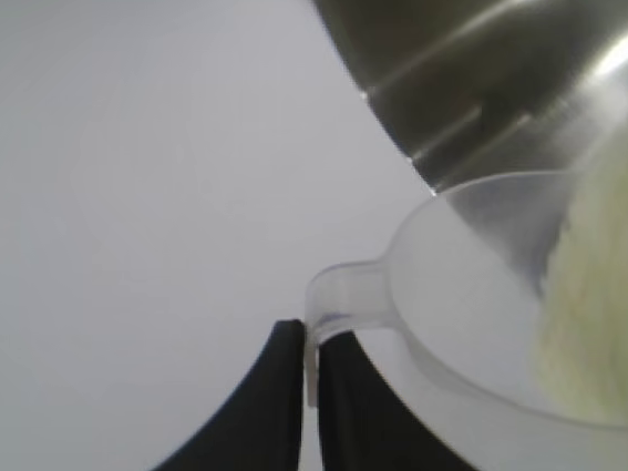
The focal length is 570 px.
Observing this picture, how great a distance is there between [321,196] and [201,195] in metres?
0.093

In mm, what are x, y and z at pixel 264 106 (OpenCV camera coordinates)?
(-40, -103, 458)

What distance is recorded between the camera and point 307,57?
1.600 feet

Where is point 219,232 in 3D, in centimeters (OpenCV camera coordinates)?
(-6.7, -0.2, 41.0)

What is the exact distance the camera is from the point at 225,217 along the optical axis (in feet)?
1.359

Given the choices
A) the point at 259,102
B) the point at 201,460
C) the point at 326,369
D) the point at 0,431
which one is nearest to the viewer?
the point at 201,460

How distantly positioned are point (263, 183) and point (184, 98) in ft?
0.294

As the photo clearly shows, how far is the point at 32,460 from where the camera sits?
33.5 cm

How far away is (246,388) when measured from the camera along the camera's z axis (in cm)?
9.0

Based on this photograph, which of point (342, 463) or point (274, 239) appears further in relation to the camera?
point (274, 239)

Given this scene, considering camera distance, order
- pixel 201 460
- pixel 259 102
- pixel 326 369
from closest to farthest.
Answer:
pixel 201 460 → pixel 326 369 → pixel 259 102

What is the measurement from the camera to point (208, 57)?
1.507ft

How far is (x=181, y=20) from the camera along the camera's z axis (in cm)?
46.8

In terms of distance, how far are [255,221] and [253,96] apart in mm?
107

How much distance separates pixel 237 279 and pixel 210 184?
0.243 feet

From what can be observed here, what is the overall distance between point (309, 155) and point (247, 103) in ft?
0.210

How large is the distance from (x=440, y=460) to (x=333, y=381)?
0.026m

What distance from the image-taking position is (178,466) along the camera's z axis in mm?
70

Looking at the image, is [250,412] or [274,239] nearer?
[250,412]

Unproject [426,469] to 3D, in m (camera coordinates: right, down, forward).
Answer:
(0.014, 0.028, 0.069)

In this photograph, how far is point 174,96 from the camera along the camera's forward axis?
436 millimetres

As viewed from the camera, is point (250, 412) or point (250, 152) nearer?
point (250, 412)

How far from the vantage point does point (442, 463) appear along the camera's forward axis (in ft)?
0.233
